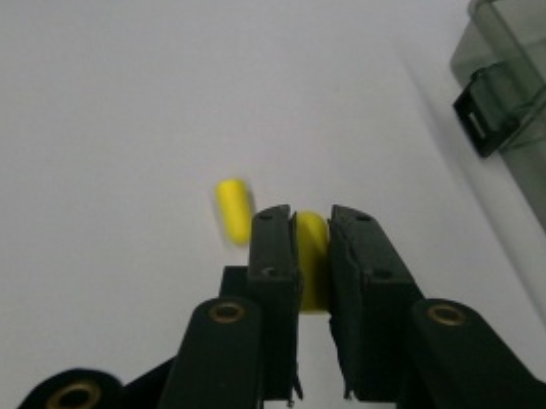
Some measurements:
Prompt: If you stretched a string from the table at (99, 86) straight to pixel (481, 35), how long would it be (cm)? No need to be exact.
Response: roughly 17 cm

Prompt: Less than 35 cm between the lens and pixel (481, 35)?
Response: yes

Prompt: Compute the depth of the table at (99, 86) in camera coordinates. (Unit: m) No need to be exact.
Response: 0.21 m.

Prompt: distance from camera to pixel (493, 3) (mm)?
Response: 174 mm from the camera.

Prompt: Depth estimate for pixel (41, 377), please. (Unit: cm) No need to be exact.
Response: 16 cm from the camera.

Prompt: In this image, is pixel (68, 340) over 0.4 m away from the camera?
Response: no

